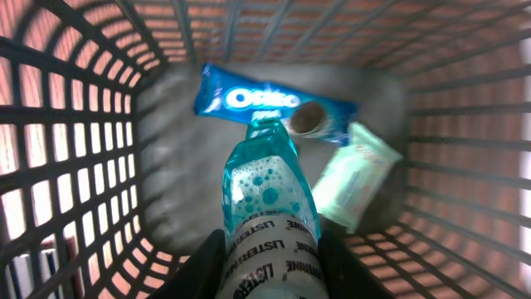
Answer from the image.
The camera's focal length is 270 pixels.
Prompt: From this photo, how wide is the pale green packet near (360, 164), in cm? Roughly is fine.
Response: It's about 7 cm across.

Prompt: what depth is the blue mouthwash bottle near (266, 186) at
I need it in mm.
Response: Somewhere near 101 mm.

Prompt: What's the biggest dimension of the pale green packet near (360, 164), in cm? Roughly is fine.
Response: 13 cm.

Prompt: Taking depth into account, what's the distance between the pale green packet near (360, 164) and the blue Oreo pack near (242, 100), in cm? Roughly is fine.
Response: I get 17 cm.

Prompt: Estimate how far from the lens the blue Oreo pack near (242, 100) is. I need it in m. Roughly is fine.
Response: That's 0.31 m.

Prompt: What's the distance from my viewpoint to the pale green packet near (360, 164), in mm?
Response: It's about 355 mm away.

